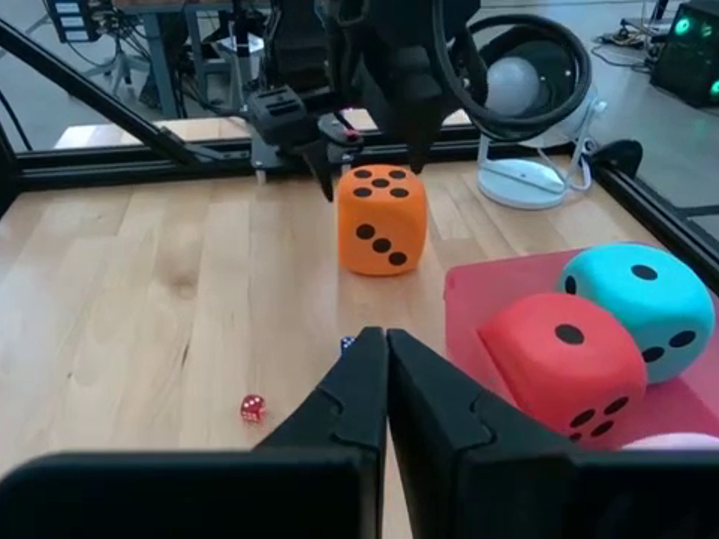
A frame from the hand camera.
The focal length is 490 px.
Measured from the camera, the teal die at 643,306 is 0.324 meters away.
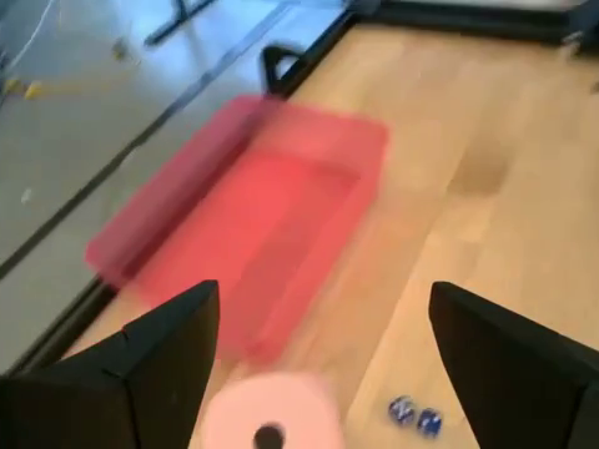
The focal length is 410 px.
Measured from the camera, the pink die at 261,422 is 0.217 meters away.
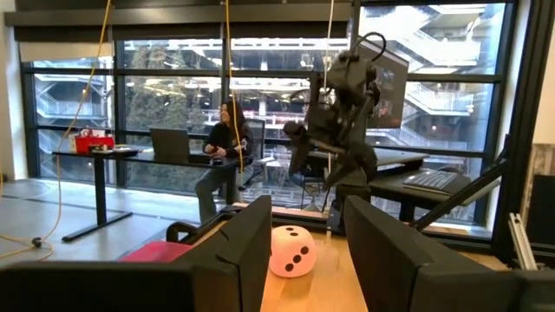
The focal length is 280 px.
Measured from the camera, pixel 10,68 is 2.803 meters away.
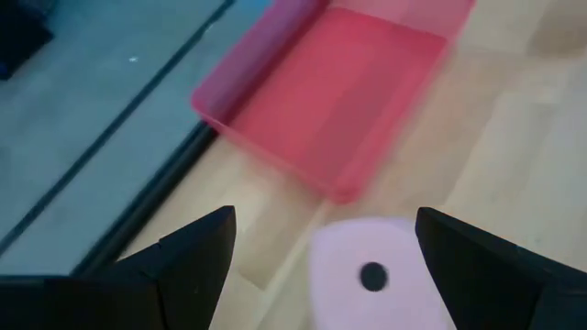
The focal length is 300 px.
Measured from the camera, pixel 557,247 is 0.231 meters away.
